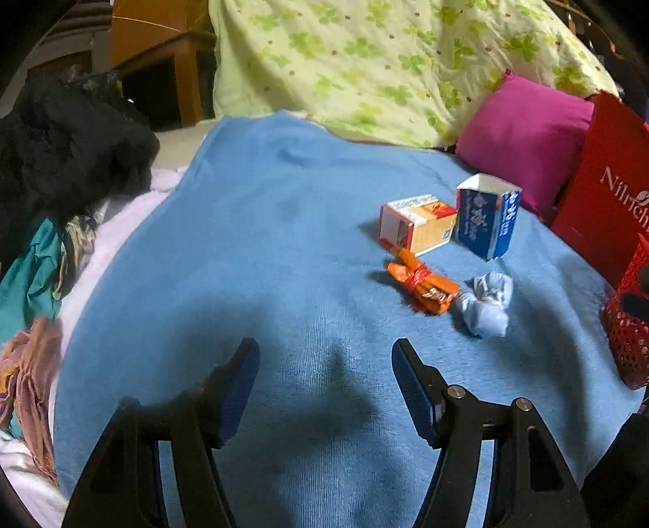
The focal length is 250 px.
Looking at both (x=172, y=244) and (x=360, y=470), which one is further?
(x=172, y=244)

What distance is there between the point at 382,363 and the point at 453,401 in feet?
0.355

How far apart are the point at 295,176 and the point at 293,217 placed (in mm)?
137

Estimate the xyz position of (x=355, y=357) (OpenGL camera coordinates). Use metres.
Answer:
(0.026, -0.059, -0.177)

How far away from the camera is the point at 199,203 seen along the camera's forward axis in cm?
35.1

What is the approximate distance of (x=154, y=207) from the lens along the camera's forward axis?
14.90 inches

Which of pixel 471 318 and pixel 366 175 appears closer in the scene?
pixel 471 318

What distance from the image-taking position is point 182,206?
34.8 centimetres

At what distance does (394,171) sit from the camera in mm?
426

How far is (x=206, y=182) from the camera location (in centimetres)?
41.0

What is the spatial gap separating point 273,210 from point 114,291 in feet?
0.770

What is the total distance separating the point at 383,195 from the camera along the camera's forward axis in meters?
0.359

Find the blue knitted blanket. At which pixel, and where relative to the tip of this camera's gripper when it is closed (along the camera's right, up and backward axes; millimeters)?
(284, 243), offset (-41, 73, -144)

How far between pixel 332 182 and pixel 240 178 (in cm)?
16.9

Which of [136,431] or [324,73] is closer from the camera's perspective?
[136,431]

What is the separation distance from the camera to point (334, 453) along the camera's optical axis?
12.7 cm

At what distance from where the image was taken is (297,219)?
0.308m

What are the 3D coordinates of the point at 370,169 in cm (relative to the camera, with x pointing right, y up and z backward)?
(9.4, 20.7, -43.2)
